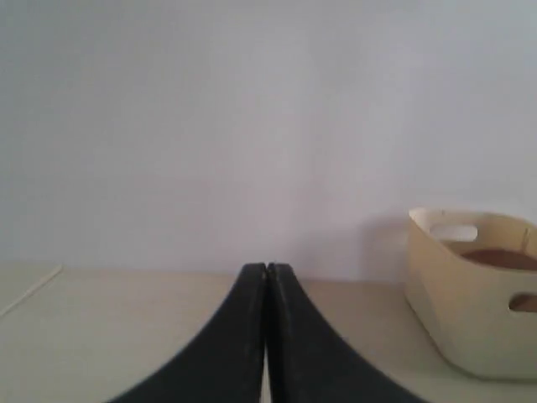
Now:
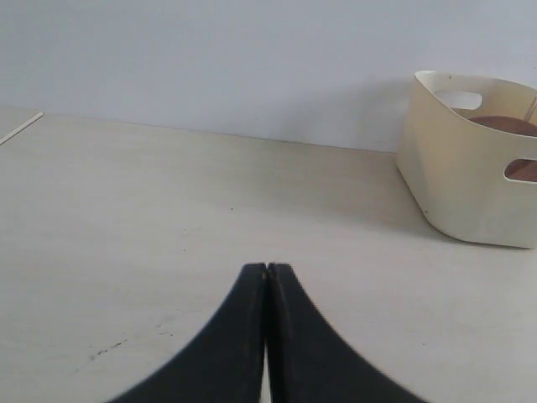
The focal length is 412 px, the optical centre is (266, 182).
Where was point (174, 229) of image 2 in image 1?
hidden
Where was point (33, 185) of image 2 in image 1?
[55, 339]
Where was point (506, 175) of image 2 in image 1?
[511, 308]
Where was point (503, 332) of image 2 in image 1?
out of view
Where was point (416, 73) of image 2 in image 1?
[410, 211]
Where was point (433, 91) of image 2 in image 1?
[427, 227]
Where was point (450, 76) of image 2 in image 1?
[442, 211]
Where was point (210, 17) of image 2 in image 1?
[222, 172]
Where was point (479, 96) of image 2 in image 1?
[474, 228]
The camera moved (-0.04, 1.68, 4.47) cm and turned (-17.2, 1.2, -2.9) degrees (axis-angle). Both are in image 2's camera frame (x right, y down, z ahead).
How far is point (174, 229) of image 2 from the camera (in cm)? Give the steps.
Same point in image 1: hidden, so can't triangulate
Depth ≈ 45.5 cm
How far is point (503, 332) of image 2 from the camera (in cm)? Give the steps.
Same point in image 1: out of view, so can't triangulate
Depth ≈ 37.2 cm
